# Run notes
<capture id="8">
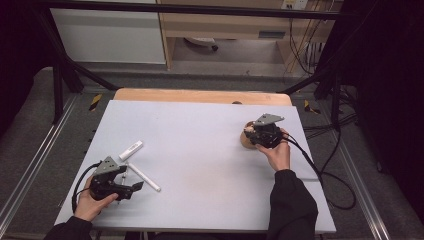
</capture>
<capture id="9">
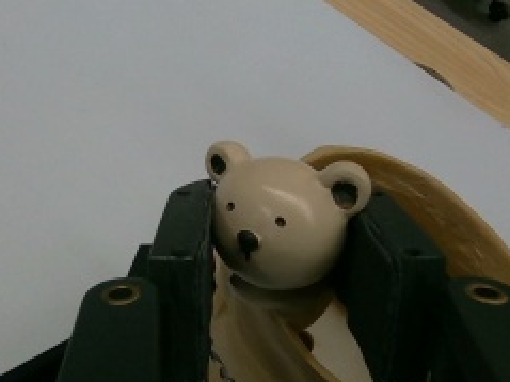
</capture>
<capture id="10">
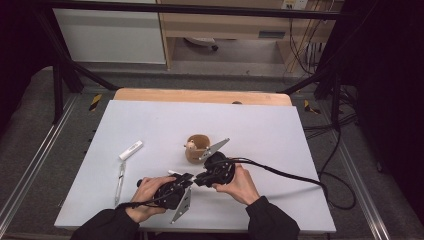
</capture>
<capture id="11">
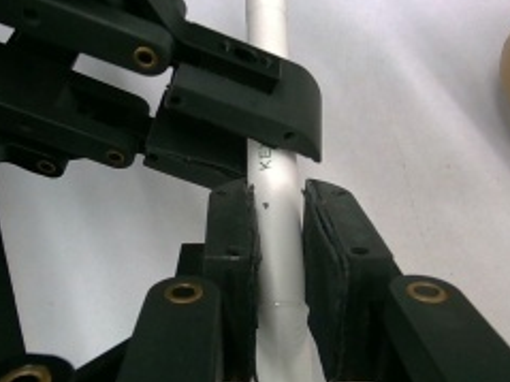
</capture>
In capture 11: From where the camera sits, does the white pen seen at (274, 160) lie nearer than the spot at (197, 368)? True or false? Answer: false
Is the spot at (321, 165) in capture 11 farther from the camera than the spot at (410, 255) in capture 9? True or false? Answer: true
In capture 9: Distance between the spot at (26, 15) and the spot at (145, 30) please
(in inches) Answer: 2.5
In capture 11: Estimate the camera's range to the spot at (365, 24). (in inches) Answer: 8.0
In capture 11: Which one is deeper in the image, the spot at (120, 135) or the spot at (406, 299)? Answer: spot at (120, 135)
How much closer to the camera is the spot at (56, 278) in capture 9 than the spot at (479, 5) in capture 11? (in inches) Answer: 1.0
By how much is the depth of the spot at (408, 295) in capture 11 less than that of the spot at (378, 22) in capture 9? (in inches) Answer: 10.7
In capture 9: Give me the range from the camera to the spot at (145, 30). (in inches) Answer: 9.9
